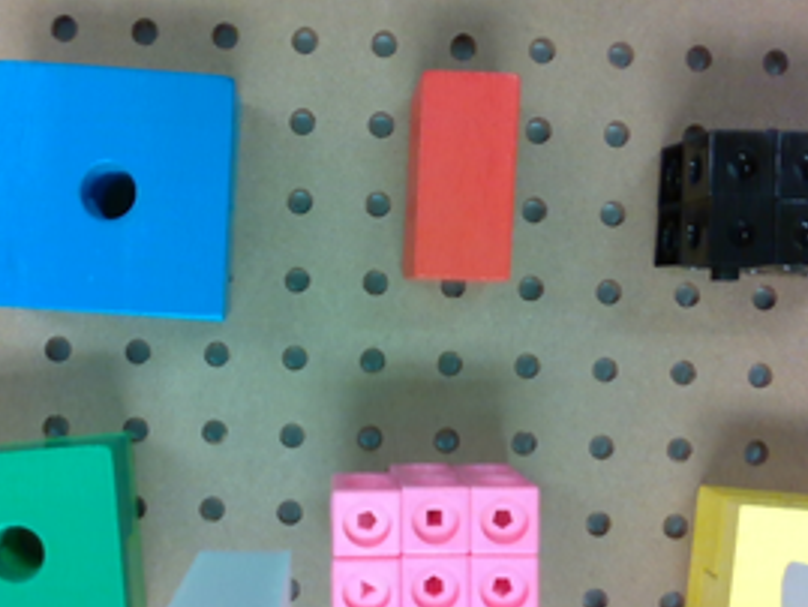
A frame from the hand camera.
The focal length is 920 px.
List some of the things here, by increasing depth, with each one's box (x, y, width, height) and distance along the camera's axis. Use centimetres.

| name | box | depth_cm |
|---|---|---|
| pink cube block | [330, 472, 72, 87] | 26.2 |
| black cube block | [685, 129, 93, 72] | 26.2 |
| pink cube block | [390, 463, 82, 93] | 26.2 |
| pink cube block | [457, 463, 84, 93] | 26.4 |
| red block | [402, 69, 118, 213] | 26.7 |
| black cube block | [655, 204, 27, 63] | 29.3 |
| black cube block | [658, 144, 27, 63] | 29.3 |

